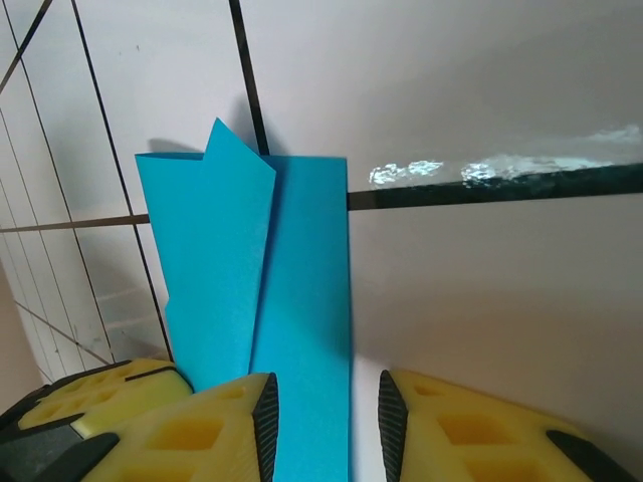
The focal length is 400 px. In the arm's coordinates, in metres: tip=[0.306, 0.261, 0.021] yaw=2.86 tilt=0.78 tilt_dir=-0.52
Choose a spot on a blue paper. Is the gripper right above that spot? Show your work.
Blue paper: pixel (302, 343)
Going straight down, the gripper lands at: (356, 373)
Error right in the picture ≈ -0.018 m
Error up in the picture ≈ 0.002 m
Picture right, in the arm's axes = (cos(yaw), sin(yaw)) = (cos(2.86), sin(2.86)) = (-0.961, 0.278)
Picture up, in the arm's axes = (-sin(yaw), cos(yaw)) = (-0.278, -0.961)
Move = error right × picture right + error up × picture up = -0.018 × (-0.961, 0.278) + 0.002 × (-0.278, -0.961) = (0.017, -0.007) m
Target = tip + move = (0.306, 0.261) + (0.017, -0.007) = (0.323, 0.254) m
Length of the move = √(0.017² + (-0.007)²) = 0.018 m
Lined up (within 0.02 m)? 0.018 < 0.02, so yes
